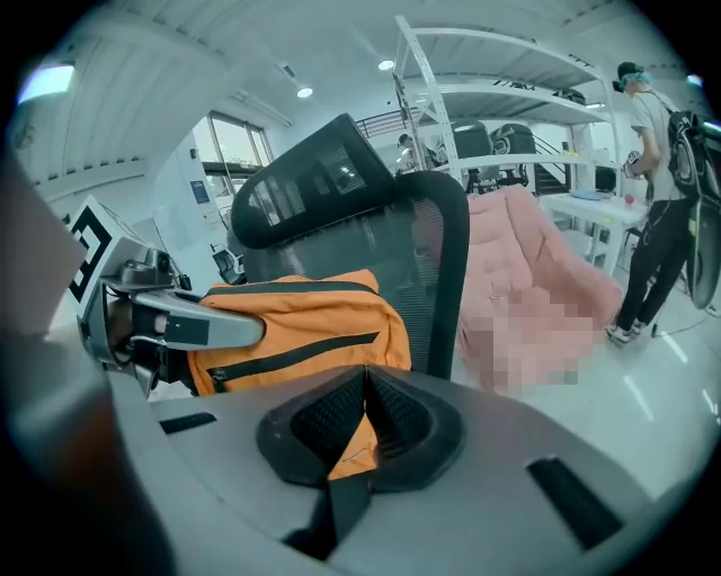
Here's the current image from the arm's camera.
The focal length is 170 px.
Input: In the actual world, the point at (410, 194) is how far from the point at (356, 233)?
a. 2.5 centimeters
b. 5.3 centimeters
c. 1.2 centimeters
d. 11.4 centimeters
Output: d. 11.4 centimeters
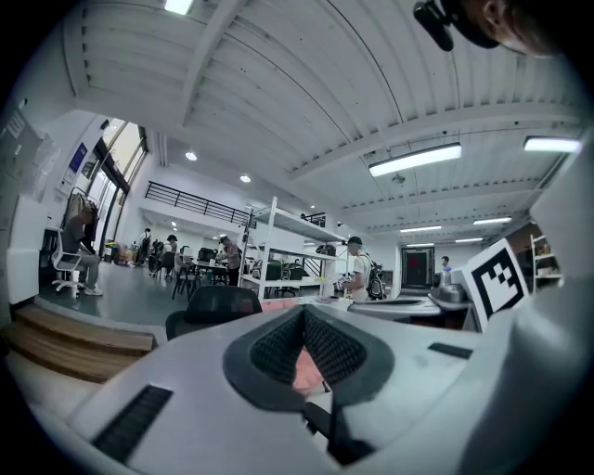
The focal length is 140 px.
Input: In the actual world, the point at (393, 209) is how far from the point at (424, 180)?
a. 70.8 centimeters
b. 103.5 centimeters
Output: b. 103.5 centimeters
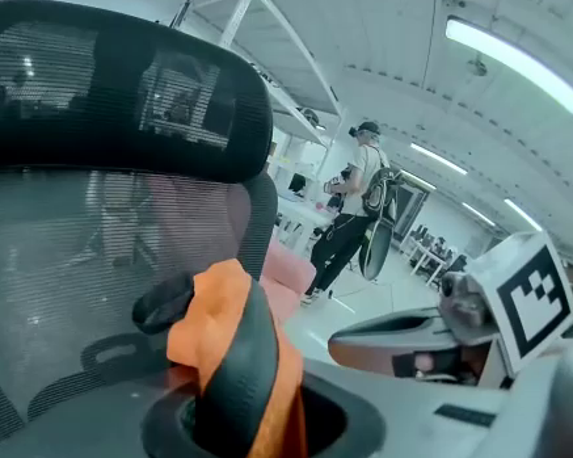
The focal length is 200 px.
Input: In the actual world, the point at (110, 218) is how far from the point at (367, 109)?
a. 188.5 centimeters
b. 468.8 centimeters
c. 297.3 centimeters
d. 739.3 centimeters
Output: b. 468.8 centimeters
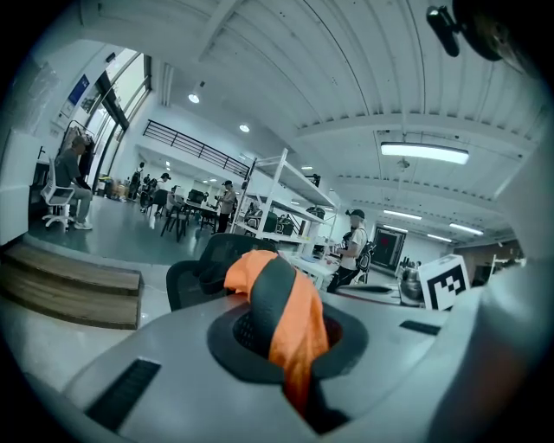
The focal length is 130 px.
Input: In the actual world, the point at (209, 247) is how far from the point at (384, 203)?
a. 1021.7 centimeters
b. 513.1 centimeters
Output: b. 513.1 centimeters
